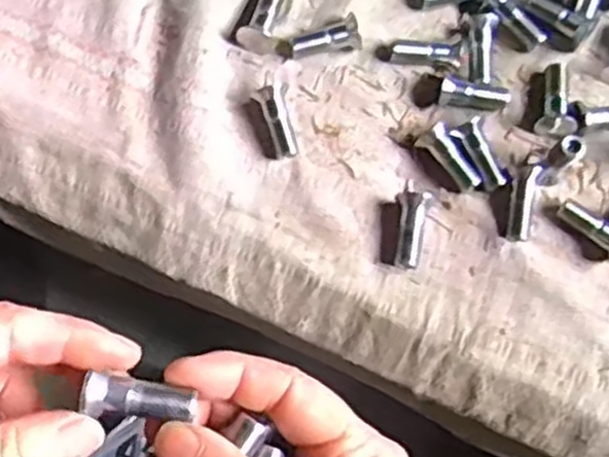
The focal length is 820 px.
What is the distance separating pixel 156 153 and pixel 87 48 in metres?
0.068

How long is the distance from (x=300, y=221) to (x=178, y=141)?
7.1cm

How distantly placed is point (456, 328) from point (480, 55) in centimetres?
14.0

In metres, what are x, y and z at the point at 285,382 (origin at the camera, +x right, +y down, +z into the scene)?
(-0.006, 0.049, 0.262)

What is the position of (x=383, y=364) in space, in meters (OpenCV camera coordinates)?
(0.039, 0.067, 0.405)

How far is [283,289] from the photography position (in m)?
0.393

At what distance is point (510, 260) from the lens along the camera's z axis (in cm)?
39.6

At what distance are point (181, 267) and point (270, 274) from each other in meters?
0.044

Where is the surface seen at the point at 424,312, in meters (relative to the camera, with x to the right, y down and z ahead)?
(0.057, 0.040, 0.388)

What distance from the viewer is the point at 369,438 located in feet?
0.842

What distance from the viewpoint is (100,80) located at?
405mm

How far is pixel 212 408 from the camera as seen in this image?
0.273 metres

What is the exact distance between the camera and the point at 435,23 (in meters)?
0.429

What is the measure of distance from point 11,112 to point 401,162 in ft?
0.634

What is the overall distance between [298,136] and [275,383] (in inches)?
6.73

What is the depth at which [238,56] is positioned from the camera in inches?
16.24

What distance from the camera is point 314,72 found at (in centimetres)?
41.3

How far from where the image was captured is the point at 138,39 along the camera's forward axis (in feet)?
1.350
